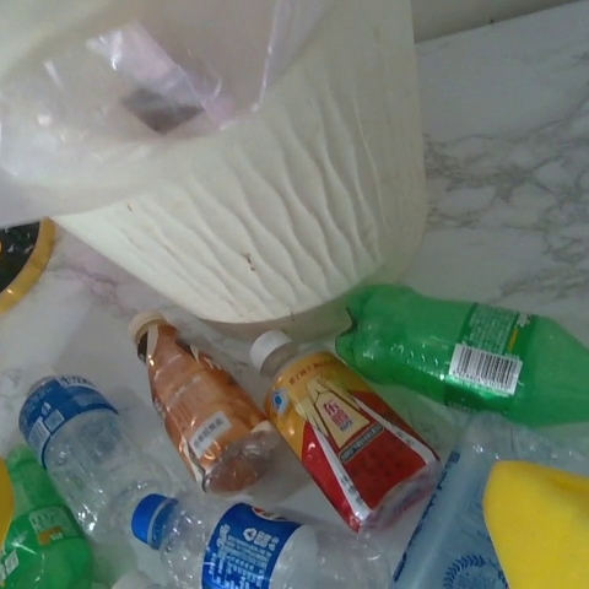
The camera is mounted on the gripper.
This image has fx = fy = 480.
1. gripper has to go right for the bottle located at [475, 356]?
Yes
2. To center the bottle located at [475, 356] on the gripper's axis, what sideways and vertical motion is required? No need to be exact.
Right: 113mm, down: 55mm
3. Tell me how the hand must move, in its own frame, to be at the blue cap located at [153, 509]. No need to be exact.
Left: 60mm, down: 176mm, forward: 150mm
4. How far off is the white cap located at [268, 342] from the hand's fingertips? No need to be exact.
223mm
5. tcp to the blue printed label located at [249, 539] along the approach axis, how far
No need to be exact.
106mm
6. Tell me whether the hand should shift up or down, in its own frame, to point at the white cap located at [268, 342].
Down
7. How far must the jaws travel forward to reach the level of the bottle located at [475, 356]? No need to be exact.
139mm
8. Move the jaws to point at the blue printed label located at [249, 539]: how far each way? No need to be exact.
Right: 1mm, down: 147mm
